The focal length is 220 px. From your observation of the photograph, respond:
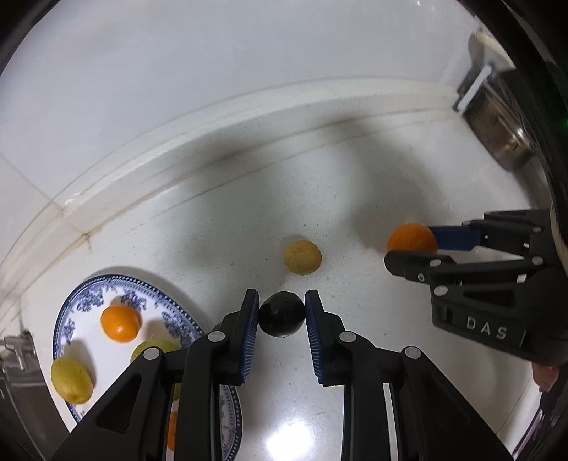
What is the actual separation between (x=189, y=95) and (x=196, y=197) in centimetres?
9.7

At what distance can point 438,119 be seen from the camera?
29.2cm

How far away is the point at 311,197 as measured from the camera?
0.20 m

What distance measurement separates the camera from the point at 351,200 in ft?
0.68

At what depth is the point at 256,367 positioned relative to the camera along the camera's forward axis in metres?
0.15

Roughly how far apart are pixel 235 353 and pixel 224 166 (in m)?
0.19

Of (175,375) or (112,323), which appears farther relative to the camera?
(112,323)

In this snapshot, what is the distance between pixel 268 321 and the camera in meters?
0.12

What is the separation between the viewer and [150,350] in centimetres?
6.4

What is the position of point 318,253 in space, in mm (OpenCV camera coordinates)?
(28, 10, 164)

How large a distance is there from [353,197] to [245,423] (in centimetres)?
23.3

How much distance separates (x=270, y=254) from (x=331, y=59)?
20.8 centimetres

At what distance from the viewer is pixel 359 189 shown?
212mm

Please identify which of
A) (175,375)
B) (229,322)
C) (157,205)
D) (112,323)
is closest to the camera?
(175,375)

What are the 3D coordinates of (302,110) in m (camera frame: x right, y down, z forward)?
(0.023, -0.139, 0.202)

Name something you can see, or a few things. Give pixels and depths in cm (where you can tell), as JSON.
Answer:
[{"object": "blue-and-white plate", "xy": [71, 321]}, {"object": "pale yellow fruit", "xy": [302, 257], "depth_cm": 16.0}, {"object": "small dark round fruit", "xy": [281, 314], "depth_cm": 11.4}, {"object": "white counter", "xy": [355, 220], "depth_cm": 19.9}, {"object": "yellow-green fruit", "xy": [71, 379]}]

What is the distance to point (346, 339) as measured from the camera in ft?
0.24

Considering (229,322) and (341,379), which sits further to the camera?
(229,322)
